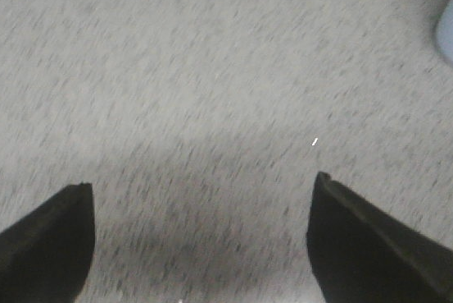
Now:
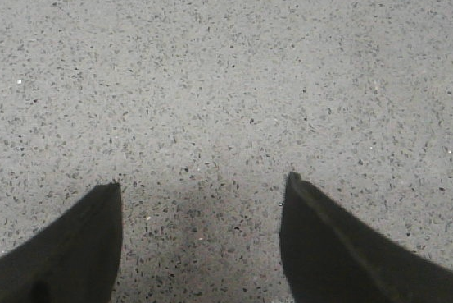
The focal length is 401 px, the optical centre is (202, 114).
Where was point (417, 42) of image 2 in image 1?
[391, 151]
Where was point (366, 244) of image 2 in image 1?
on the gripper
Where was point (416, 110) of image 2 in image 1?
hidden
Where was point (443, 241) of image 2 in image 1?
out of view
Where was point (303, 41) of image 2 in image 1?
[281, 160]
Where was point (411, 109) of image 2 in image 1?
hidden
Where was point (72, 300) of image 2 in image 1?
on the gripper
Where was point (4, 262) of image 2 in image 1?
on the gripper
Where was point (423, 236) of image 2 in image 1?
out of view
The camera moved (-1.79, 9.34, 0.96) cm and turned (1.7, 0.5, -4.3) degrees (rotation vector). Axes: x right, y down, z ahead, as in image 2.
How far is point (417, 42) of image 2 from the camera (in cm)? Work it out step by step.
In image 1: (391, 151)
Lens distortion: small
With the camera's turn undone = (391, 151) rotated by (-1.7, -0.5, 4.3) degrees = (384, 177)
Parallax in y = 177 - 42 = 135 px
Pixels from centre = 177 - 114 = 63 px
Depth = (focal length * move down - pixels from centre * move ahead) / parallax = (401 * 9.34 - 63 * 0.96) / 135 = (3745.34 - 60.48) / 135 = 3684.86 / 135 = 27.3 cm
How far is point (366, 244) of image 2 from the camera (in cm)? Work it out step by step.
In image 1: it moves with the camera, so can't triangulate
Estimated depth ~ 8.2 cm
